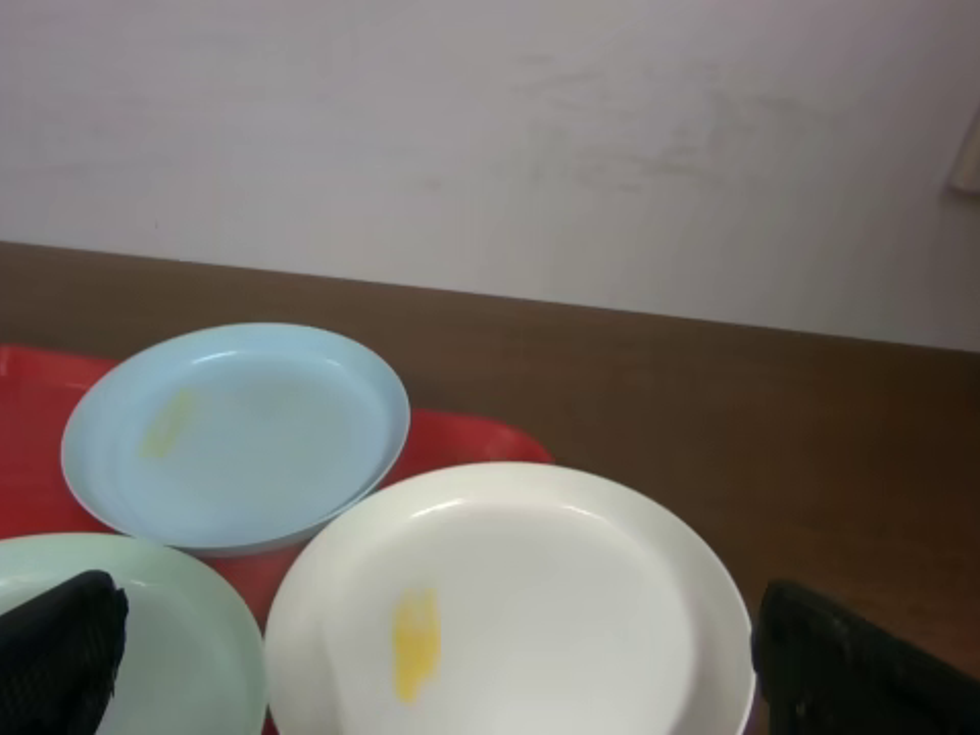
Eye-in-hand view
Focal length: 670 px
Given the gripper's current pointing direction, how far ahead of the fingertips is the white plate located at (519, 564)? Answer: ~16.6 cm
What lateral offset separates the white plate located at (519, 564) from the gripper's fingertips? Answer: right: 3.7 cm
